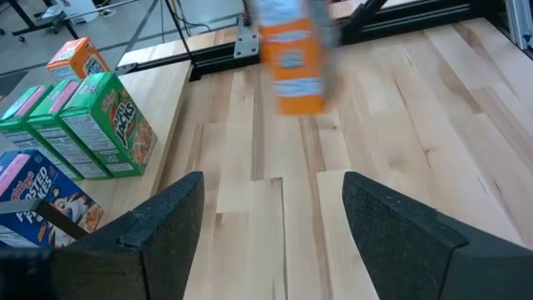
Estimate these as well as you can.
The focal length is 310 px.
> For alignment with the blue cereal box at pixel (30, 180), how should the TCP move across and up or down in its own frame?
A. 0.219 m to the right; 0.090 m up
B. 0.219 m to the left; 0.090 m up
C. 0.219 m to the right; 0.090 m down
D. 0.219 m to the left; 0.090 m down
D
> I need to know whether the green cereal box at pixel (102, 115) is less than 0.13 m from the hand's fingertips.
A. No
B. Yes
A
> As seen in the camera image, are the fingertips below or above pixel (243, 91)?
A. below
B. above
A
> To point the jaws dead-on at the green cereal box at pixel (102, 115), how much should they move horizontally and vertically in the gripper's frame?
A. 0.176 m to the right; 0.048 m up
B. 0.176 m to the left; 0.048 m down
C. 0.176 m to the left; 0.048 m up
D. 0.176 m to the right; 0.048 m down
B
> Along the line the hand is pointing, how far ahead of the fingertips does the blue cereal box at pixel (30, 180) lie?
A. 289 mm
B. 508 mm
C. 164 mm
C
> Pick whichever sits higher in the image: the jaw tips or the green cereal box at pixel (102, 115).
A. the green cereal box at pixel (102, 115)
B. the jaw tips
A
